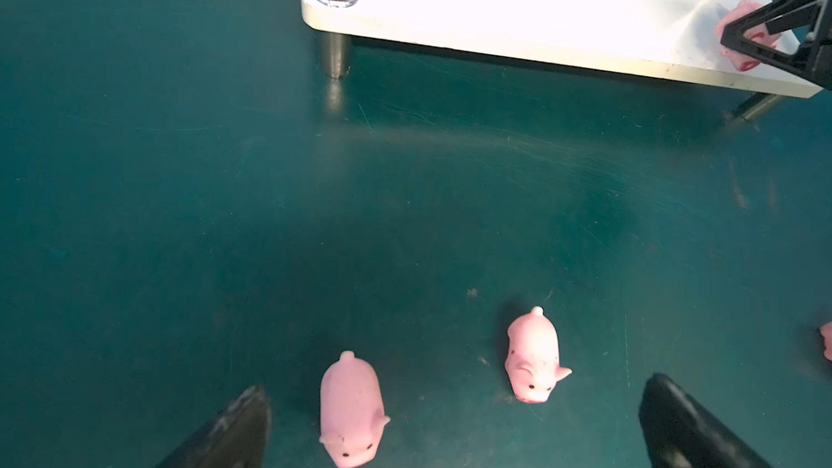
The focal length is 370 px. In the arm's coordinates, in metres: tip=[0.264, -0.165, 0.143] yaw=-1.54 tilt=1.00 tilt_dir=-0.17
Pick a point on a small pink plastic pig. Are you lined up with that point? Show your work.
Small pink plastic pig: pixel (355, 419)
Spot straight below the gripper: (383, 402)
Error right in the image ≈ -0.013 m
Error up in the image ≈ -0.007 m
Image right, in the arm's axes = (cos(yaw), sin(yaw)) = (cos(-1.54), sin(-1.54)) = (0.031, -1.000)
Image up, in the arm's axes = (-sin(yaw), cos(yaw)) = (1.000, 0.031)
Move = error right × image right + error up × image up = -0.013 × (0.031, -1.000) + (-0.007) × (1.000, 0.031) = (-0.007, 0.013) m
Goal = tip + move = (0.264, -0.165) + (-0.007, 0.013) = (0.257, -0.152) m
Distance to move = √((-0.007)² + 0.013²) = 0.015 m
Lined up (within 0.02 m)? 0.015 < 0.02, so yes
